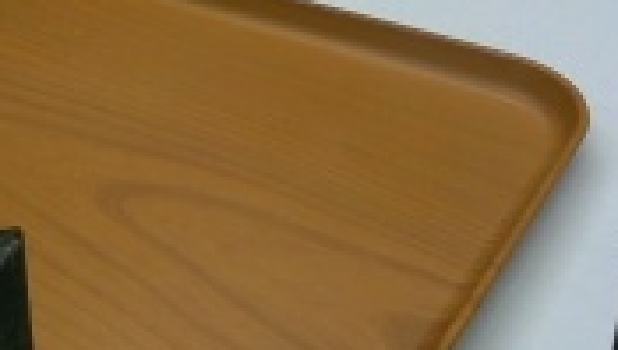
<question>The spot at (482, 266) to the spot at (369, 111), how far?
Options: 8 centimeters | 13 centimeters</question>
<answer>8 centimeters</answer>
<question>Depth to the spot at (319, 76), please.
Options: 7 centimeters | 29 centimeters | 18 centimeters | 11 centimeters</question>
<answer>29 centimeters</answer>
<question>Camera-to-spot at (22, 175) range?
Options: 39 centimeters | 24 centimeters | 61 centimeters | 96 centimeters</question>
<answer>24 centimeters</answer>
